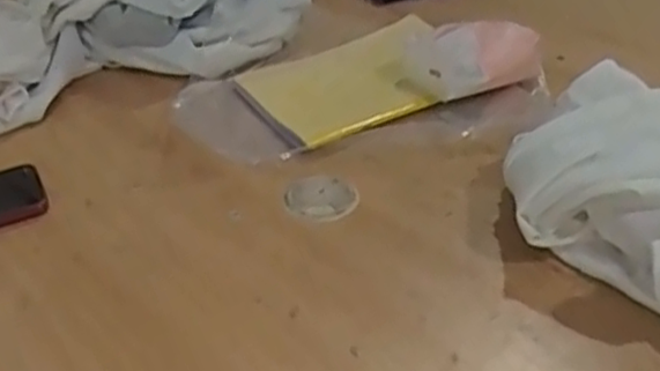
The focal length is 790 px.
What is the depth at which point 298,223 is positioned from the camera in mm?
669

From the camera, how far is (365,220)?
672 mm

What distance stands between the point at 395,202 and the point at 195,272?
182mm

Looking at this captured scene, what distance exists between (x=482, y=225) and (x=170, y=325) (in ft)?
0.874

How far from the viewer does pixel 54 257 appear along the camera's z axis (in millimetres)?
649

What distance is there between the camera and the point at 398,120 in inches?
30.64

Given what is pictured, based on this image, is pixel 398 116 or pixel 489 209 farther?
pixel 398 116

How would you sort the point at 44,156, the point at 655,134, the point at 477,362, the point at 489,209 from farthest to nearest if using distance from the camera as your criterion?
the point at 44,156 → the point at 489,209 → the point at 655,134 → the point at 477,362

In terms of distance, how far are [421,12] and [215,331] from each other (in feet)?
1.846

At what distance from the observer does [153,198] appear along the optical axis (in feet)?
2.327

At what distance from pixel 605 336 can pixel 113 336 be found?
34.9 cm

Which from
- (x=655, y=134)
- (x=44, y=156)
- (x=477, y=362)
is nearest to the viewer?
(x=477, y=362)

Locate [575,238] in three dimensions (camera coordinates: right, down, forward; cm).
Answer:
(18.7, 4.0, 61.5)

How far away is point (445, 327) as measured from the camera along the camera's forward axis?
1.882 ft

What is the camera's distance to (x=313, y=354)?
0.558 meters

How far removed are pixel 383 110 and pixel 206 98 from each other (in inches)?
7.08

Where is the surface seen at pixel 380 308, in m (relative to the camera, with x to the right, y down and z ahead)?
(0.037, 0.091, 0.593)

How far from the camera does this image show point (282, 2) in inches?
34.98

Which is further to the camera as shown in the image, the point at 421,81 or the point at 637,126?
the point at 421,81

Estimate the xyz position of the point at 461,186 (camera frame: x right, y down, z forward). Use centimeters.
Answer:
(11.4, 0.1, 69.5)

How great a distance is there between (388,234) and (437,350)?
0.125 metres

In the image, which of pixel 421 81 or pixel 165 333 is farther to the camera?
pixel 421 81

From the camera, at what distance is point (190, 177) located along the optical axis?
0.715 m
